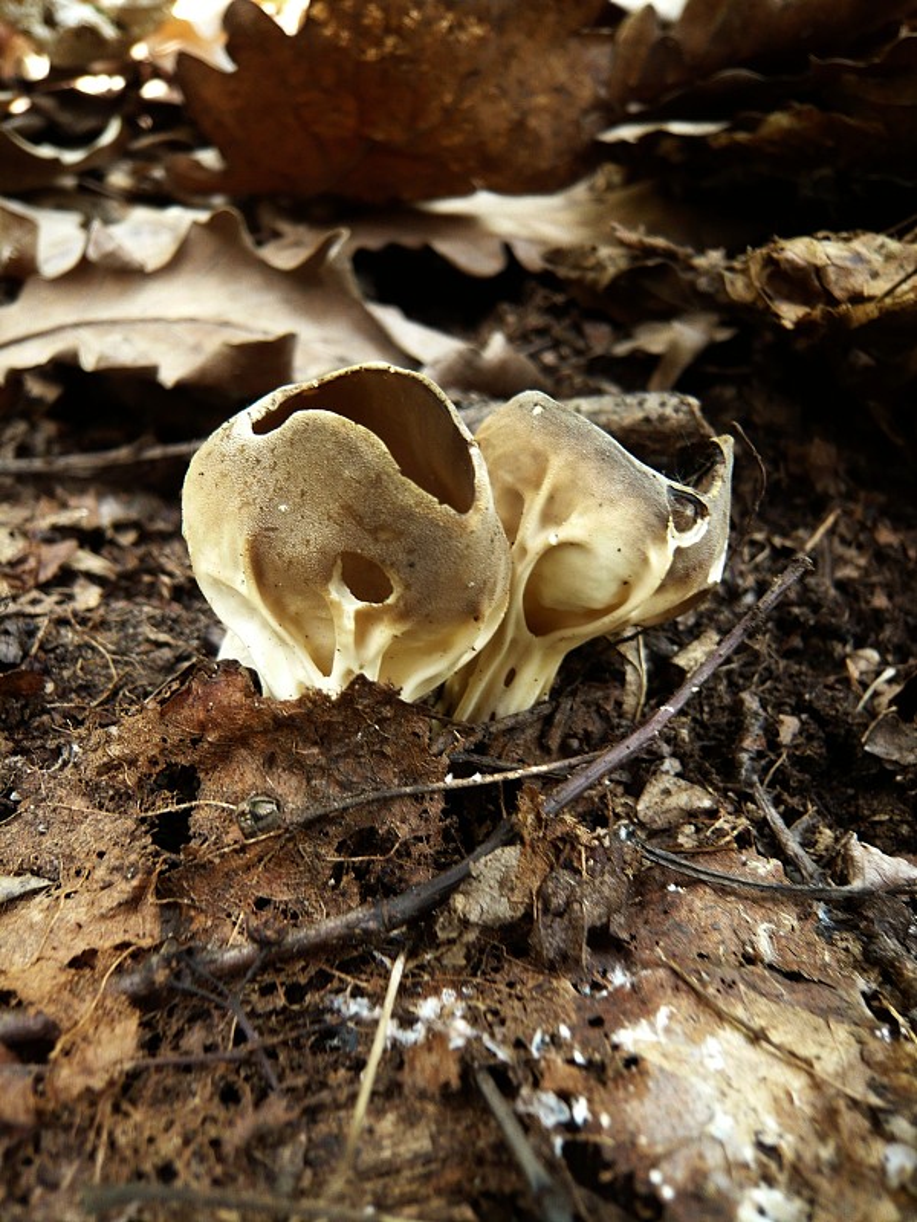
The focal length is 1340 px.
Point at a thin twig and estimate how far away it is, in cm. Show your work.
Position in the image: (457, 874)
Edge pixels: (133, 996), (806, 568)
Apparent size = √((806 − 133)² + (996 − 568)²) = 798 px
True size ≈ 9.0 cm
Depth = focal length × true size / apparent size = 1340 × 9.0 / 798 = 15.1 cm
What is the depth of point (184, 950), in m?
0.147
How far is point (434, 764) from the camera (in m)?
0.161
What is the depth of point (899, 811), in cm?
18.1
